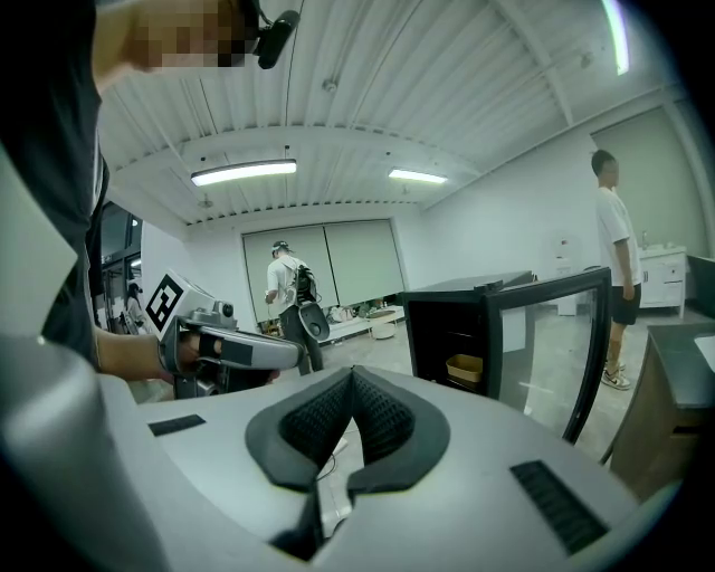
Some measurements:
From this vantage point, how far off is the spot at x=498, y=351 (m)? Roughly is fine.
0.3 meters

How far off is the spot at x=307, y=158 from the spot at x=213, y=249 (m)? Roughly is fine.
2.5 meters

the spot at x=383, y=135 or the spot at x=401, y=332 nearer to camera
the spot at x=383, y=135

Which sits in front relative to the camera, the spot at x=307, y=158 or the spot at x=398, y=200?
the spot at x=307, y=158

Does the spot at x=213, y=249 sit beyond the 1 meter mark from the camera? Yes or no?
yes

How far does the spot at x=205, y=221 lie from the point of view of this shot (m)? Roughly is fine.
2.5 meters

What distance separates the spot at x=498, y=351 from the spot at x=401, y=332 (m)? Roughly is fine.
3.1 meters

